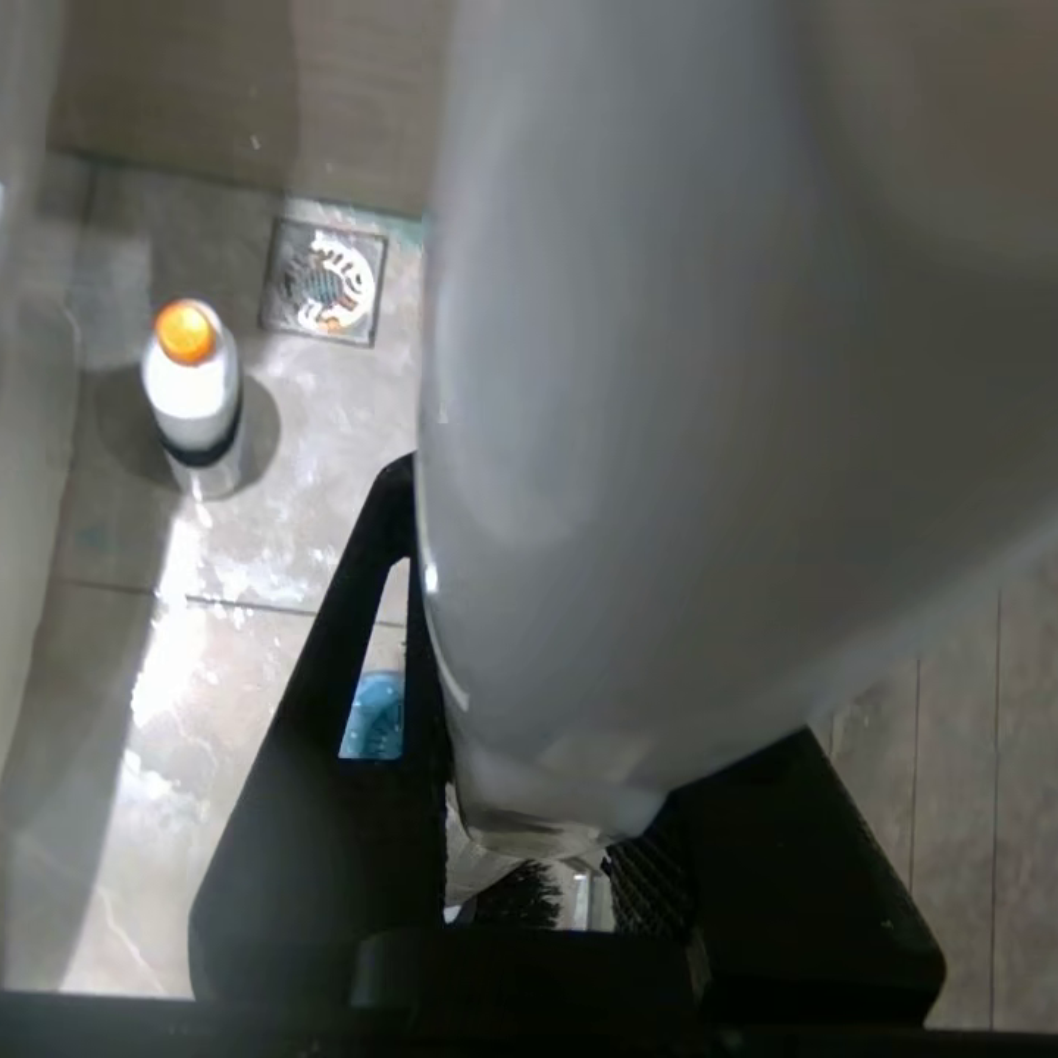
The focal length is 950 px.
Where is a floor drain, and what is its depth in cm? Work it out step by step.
Pixel: (321, 299)
Opposite edges: (268, 273), (379, 292)
Size in the image = sqrt((379 - 268)**2 + (292 - 273)**2) = 113 px
Actual size ~ 10.4 cm
Depth = focal length * actual size / size in the image = 950 * 10.4 / 113 = 87.4 cm
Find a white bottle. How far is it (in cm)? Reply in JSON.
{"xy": [190, 362], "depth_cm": 54.6}
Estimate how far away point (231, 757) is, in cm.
77.5
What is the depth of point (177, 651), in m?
0.790
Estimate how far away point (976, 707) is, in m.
0.813
